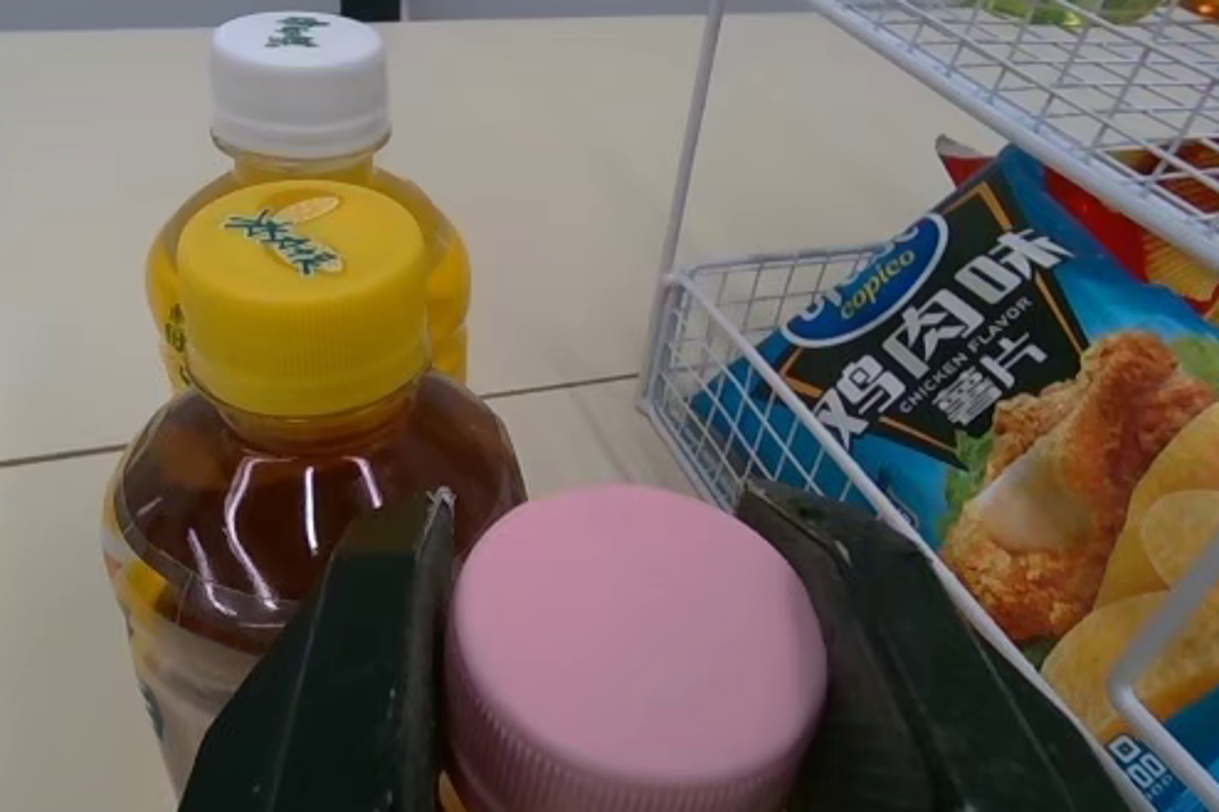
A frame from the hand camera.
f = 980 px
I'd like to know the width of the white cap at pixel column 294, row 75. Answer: 29 millimeters
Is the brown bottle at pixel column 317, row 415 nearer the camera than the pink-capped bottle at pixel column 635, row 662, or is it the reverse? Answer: The pink-capped bottle
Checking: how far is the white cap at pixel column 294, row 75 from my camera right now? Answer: 155 millimeters
